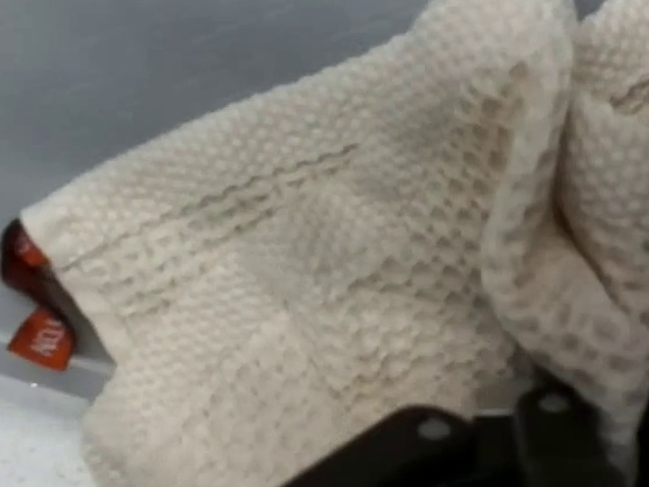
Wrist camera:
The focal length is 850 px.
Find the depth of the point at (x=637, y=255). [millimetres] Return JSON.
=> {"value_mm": 133}
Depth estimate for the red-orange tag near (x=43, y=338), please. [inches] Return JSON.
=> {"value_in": 7.9}
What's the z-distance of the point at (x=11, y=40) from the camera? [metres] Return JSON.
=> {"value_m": 0.179}
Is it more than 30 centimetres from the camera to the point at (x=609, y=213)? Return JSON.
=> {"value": false}
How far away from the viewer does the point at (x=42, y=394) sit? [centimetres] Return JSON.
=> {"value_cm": 22.8}
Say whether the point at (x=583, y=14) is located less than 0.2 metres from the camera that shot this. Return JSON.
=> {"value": true}
